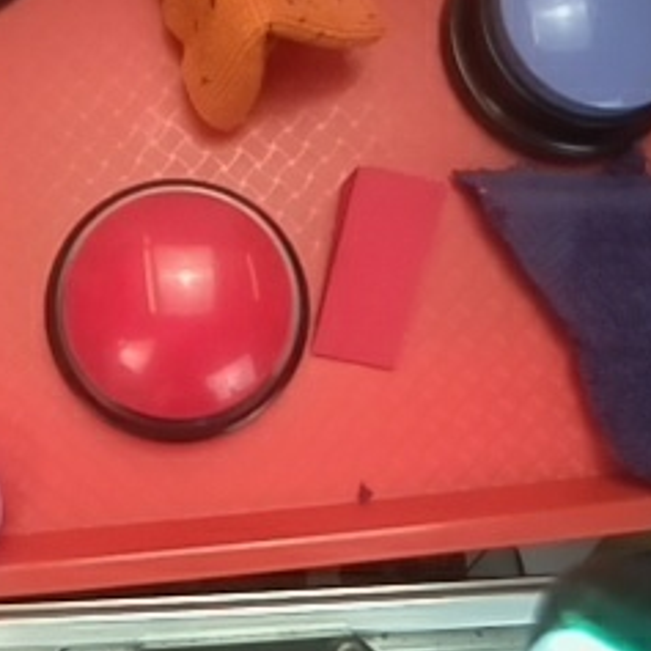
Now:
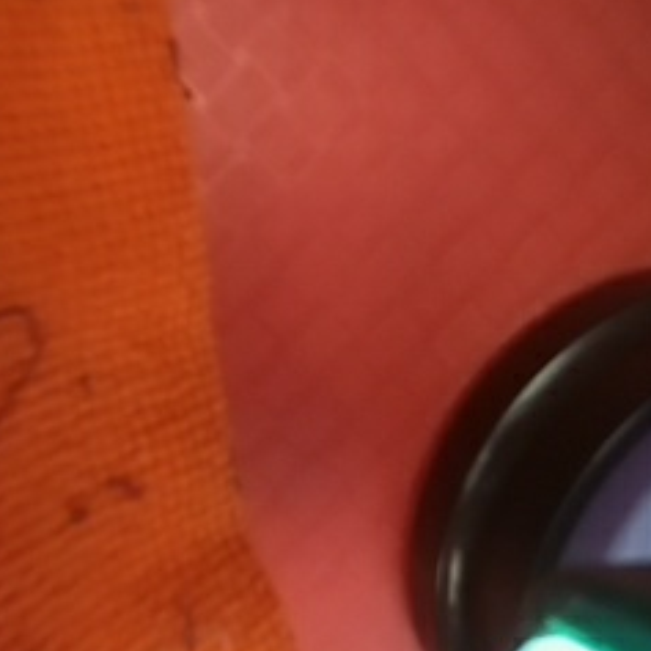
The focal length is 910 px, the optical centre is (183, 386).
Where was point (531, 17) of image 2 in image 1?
out of view
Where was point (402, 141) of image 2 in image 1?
out of view
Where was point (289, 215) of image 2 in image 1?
out of view
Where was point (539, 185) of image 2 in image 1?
out of view
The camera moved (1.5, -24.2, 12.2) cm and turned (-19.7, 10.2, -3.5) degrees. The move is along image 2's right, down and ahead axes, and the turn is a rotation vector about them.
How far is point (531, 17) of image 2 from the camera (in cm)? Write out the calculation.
Match in image 1: out of view, so can't triangulate
Depth ~ 13.0 cm
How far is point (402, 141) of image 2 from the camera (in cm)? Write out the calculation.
Match in image 1: out of view, so can't triangulate
Depth ~ 13.1 cm
